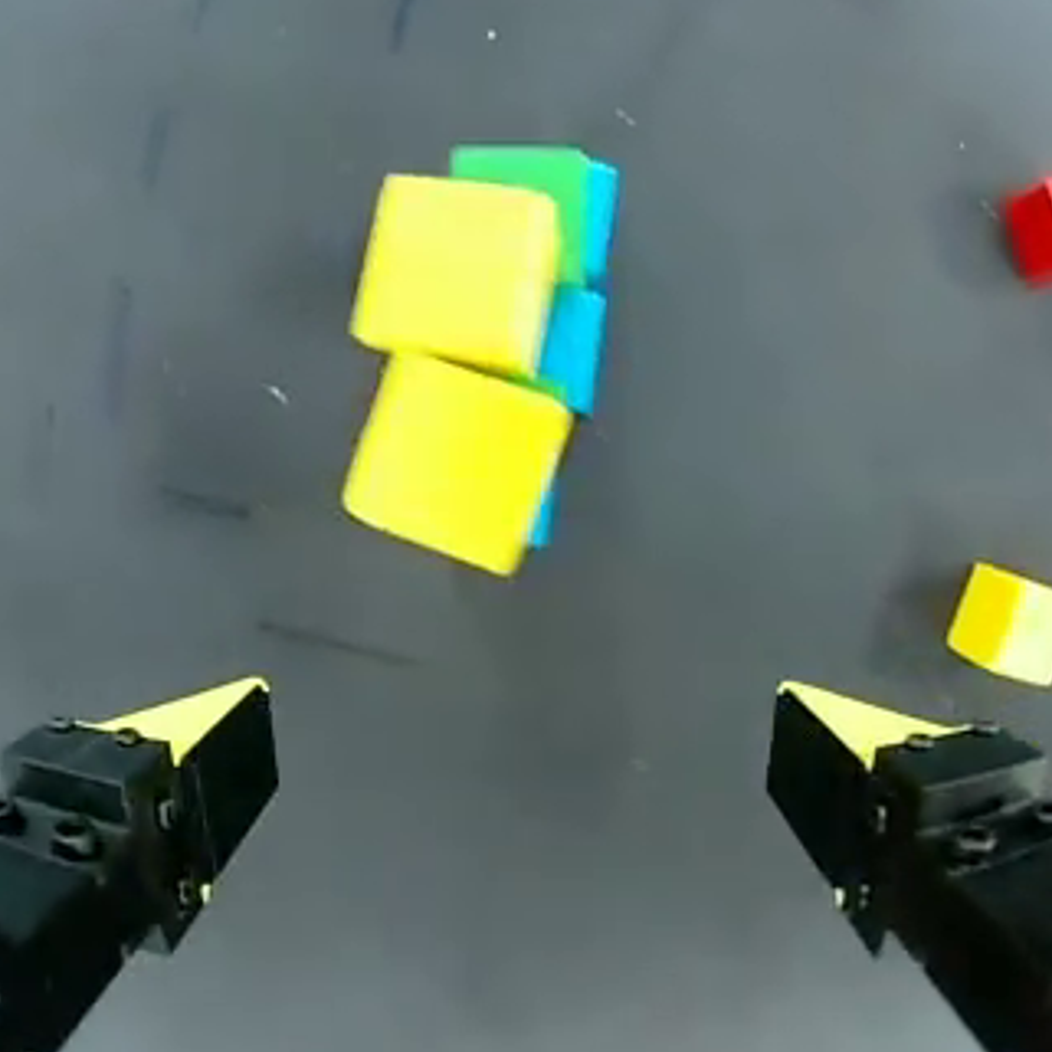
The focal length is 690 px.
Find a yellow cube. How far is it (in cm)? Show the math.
Pixel: (457, 460)
Edge pixels: (364, 427), (546, 493)
Apparent size = √((546 − 364)² + (493 − 427)²) = 194 px
True size ≈ 3.3 cm
Depth = focal length × true size ÷ apparent size = 690 × 3.3 ÷ 194 = 11.7 cm
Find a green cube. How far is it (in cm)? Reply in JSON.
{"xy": [558, 172], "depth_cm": 14.2}
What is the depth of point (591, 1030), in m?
0.209
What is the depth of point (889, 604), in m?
0.197
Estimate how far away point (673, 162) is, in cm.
19.8
